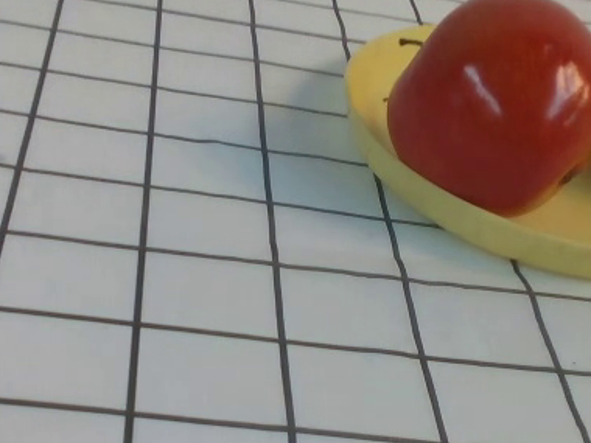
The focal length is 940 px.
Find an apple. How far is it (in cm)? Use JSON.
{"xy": [504, 104], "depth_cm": 32.9}
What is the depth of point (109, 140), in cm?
37.9
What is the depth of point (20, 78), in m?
0.403
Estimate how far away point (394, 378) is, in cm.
30.1
